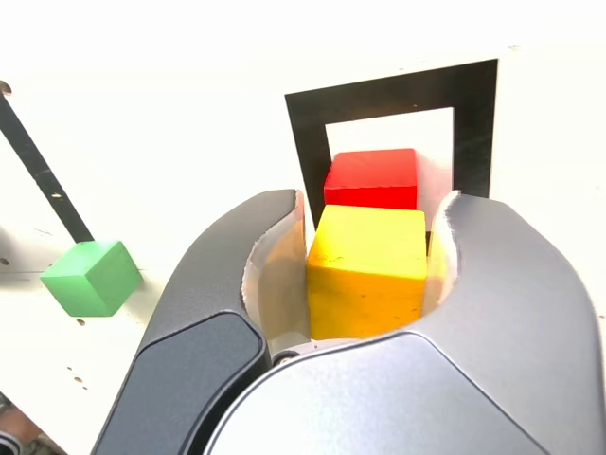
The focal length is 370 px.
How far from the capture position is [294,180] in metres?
0.211

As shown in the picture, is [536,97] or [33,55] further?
[33,55]

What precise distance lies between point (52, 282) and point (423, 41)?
0.877 ft

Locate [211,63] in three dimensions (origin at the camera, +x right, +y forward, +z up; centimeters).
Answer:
(-4.4, 18.4, 8.2)

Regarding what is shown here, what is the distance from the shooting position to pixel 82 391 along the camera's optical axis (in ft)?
1.404

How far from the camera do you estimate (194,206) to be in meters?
0.237

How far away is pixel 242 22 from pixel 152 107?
7.1cm

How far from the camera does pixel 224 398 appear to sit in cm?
6.1

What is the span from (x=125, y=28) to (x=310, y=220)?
0.140 meters

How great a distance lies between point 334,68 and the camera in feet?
0.568

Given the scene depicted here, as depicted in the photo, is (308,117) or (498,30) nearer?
(498,30)

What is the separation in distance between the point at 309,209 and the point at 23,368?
0.425 meters

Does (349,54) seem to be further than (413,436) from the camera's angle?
Yes

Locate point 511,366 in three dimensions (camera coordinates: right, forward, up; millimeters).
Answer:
(32, 56, -21)

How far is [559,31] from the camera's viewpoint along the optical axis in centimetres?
14.7

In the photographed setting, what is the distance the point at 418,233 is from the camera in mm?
130

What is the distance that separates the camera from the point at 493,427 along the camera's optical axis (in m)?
0.049

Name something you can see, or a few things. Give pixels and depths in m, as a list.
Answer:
- red cube (372, 177): 0.165 m
- yellow cube (368, 271): 0.115 m
